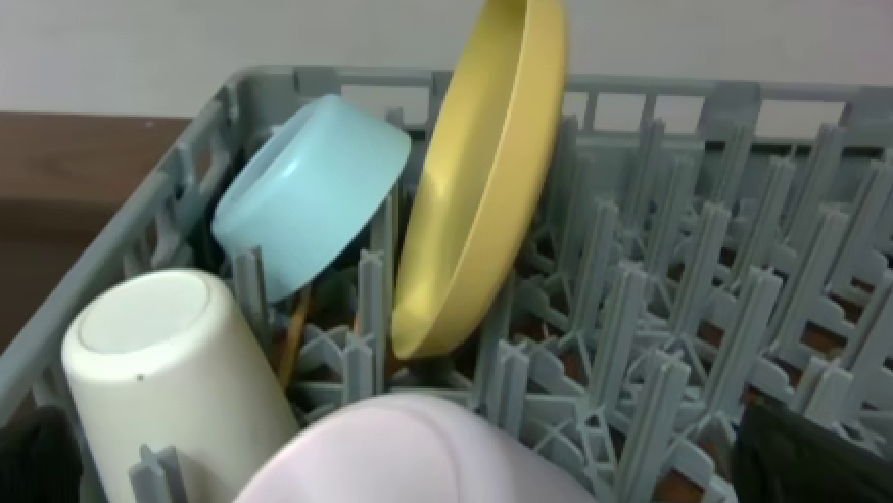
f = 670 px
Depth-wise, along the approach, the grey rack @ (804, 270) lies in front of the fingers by 22.1 centimetres.
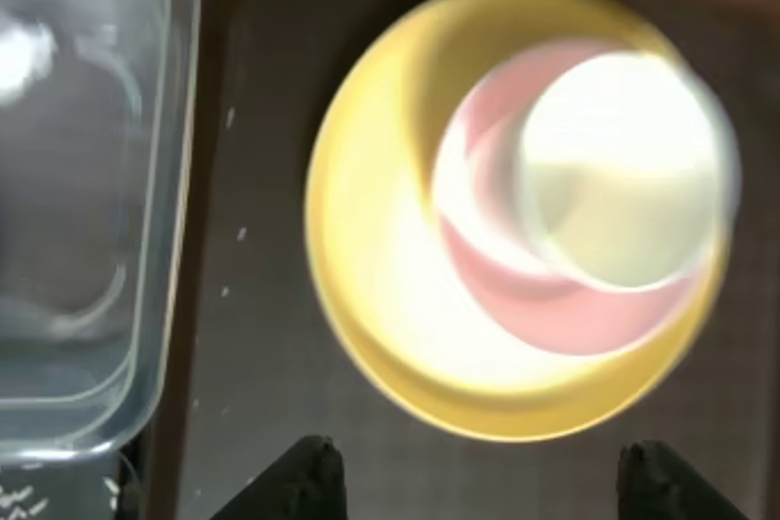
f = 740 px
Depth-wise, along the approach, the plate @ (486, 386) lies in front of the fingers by 17.8 centimetres.
